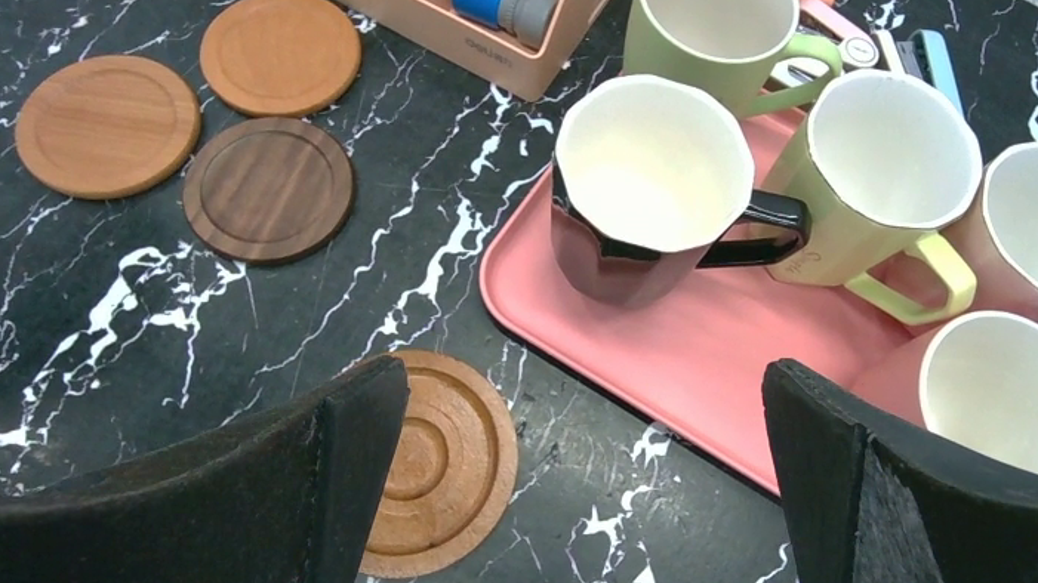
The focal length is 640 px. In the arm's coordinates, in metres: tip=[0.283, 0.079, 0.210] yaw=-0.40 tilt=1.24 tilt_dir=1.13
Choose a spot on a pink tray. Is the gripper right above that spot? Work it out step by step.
Pink tray: at (680, 354)
Going straight down, the gripper lands at: (552, 464)
Error right in the image ≈ 0.070 m
Error up in the image ≈ 0.059 m
Image right, in the arm's axes = (cos(yaw), sin(yaw)) = (cos(-0.40), sin(-0.40)) = (0.921, -0.389)
Image up, in the arm's axes = (-sin(yaw), cos(yaw)) = (0.389, 0.921)
Move = error right × image right + error up × image up = 0.070 × (0.921, -0.389) + 0.059 × (0.389, 0.921) = (0.087, 0.027) m
New position = tip + move = (0.283, 0.079) + (0.087, 0.027) = (0.370, 0.106) m
Distance to move = √(0.087² + 0.027²) = 0.091 m
Lined up (within 0.02 m)? 0.091 ≥ 0.02, so no
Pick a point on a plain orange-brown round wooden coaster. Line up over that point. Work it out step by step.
Plain orange-brown round wooden coaster: at (108, 122)
Going straight down, the gripper lands at: (552, 464)
Error right in the image ≈ -0.251 m
Error up in the image ≈ 0.182 m
Image right, in the arm's axes = (cos(yaw), sin(yaw)) = (cos(-0.40), sin(-0.40)) = (0.921, -0.389)
Image up, in the arm's axes = (-sin(yaw), cos(yaw)) = (0.389, 0.921)
Move = error right × image right + error up × image up = -0.251 × (0.921, -0.389) + 0.182 × (0.389, 0.921) = (-0.160, 0.265) m
New position = tip + move = (0.283, 0.079) + (-0.160, 0.265) = (0.123, 0.344) m
Distance to move = √((-0.160)² + 0.265²) = 0.310 m
Lined up before the move (within 0.02 m)? 0.310 ≥ 0.02, so no
